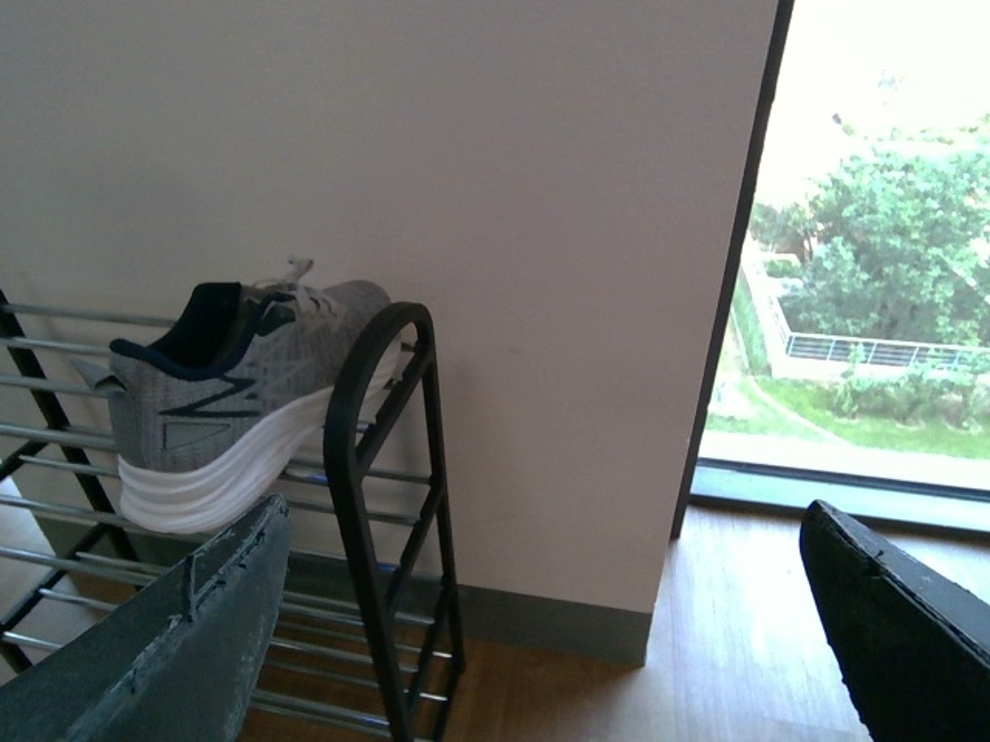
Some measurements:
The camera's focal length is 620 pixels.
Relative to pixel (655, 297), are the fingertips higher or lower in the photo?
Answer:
The fingertips are lower in the photo.
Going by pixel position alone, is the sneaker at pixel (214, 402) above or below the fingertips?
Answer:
In the photo, the sneaker at pixel (214, 402) is above the fingertips.
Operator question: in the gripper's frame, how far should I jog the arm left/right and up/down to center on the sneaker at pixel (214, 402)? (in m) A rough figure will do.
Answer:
The gripper should go 0.17 metres left and 0.12 metres down.
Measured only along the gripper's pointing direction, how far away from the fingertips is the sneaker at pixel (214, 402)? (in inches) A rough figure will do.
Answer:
The sneaker at pixel (214, 402) is 9 inches ahead.
